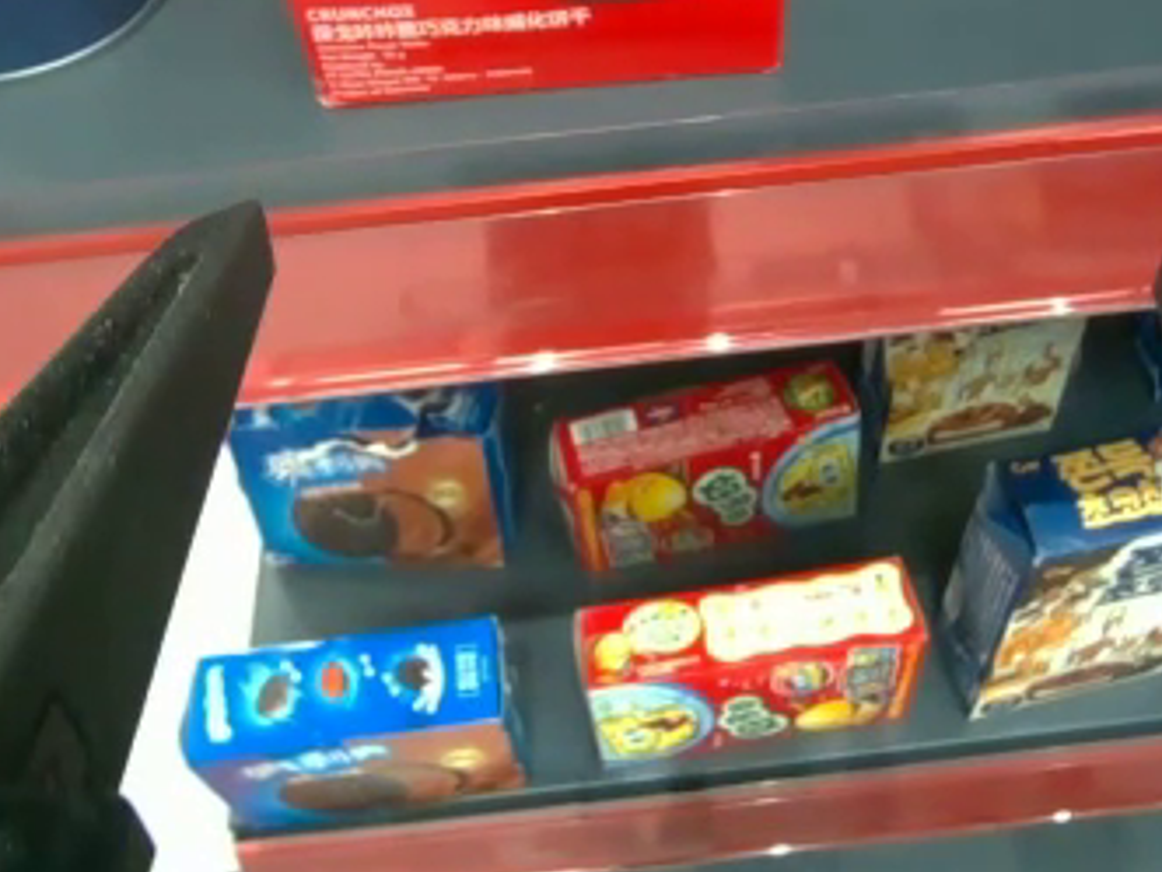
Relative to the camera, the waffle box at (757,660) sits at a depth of 0.478 metres.
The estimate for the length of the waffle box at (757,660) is 0.144 metres.
